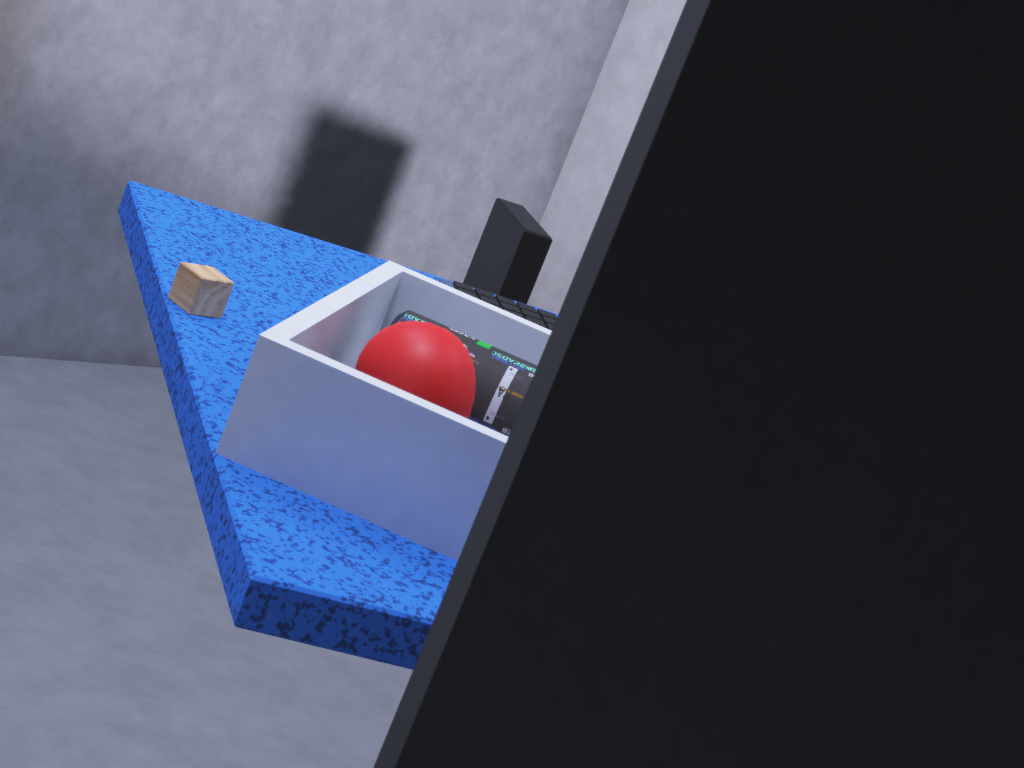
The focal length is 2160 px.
[request] Kindly provide the distance between pixel 381,90 and the block seen at 200,290. Measure in centimeters.
[reply] 290 cm.
[request] Less than 96 cm from the camera: is that where the block seen at 200,290 is? (Y/N)
[reply] N.
[request] Would you say pixel 358,342 or pixel 258,597 is farther from the camera?
[reply] Pixel 358,342.
